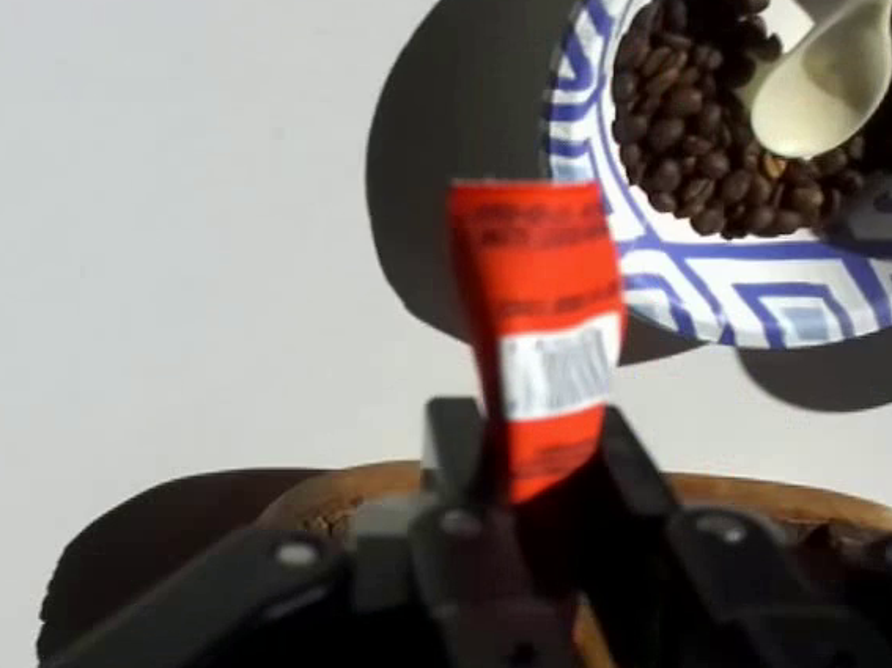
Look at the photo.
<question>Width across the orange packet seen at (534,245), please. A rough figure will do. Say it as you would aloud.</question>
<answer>two centimetres</answer>
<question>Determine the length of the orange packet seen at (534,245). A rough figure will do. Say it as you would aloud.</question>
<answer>four centimetres</answer>
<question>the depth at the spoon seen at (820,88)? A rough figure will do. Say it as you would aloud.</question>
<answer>thirty-two centimetres</answer>
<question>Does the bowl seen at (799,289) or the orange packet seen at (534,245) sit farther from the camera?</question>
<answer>the bowl</answer>
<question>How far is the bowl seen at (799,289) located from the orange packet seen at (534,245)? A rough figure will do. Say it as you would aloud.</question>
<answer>twenty-three centimetres</answer>
